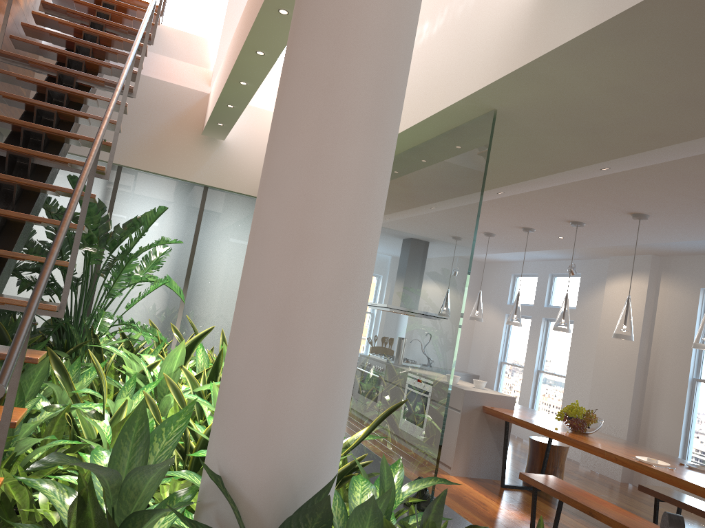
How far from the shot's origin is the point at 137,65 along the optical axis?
14.3 feet

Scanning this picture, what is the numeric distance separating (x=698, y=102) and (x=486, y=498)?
4.10 meters

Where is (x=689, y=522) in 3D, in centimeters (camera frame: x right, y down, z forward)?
(318, 244, 576)

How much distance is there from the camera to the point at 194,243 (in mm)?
5544

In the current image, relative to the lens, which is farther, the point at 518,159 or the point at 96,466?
the point at 518,159

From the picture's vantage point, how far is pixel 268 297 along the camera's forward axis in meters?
1.40

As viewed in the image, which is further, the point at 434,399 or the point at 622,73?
the point at 434,399

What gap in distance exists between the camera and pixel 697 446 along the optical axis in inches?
256

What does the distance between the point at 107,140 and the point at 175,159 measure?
584 millimetres

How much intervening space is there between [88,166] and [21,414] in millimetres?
847

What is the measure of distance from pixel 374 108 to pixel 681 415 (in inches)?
260

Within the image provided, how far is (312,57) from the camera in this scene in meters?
1.46

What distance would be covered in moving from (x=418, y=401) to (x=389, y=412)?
139 mm

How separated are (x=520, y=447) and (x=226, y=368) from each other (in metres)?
7.66

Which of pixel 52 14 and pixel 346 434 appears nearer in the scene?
pixel 346 434

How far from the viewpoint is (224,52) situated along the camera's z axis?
5636 millimetres

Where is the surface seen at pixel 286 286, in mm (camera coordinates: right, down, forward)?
(-152, 51, 1393)

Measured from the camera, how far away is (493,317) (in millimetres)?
10426

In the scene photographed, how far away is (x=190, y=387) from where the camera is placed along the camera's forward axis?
326 cm

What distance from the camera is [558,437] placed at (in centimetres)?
497

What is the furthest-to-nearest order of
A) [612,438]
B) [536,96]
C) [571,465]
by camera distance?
[571,465], [612,438], [536,96]

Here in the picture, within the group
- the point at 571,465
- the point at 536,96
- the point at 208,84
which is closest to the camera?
the point at 536,96

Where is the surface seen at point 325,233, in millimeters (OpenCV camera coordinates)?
(-61, -71, 1407)
